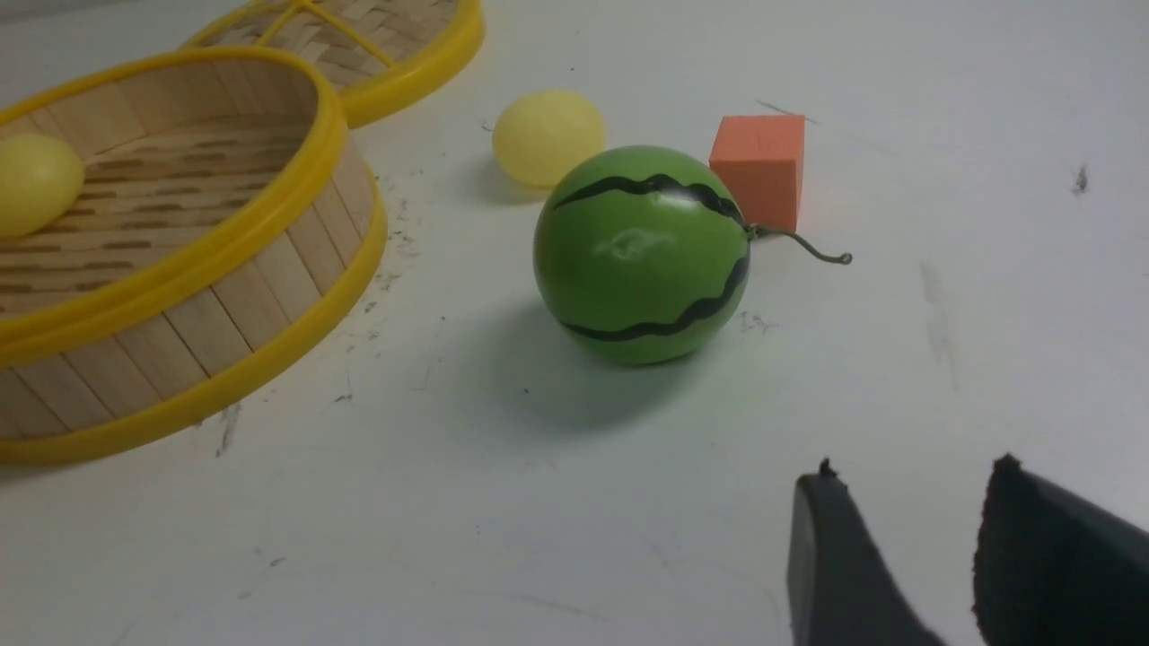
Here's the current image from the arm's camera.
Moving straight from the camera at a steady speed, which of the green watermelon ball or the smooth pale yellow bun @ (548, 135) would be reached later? the smooth pale yellow bun
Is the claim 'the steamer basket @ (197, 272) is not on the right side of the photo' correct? yes
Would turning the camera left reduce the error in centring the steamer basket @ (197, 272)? yes
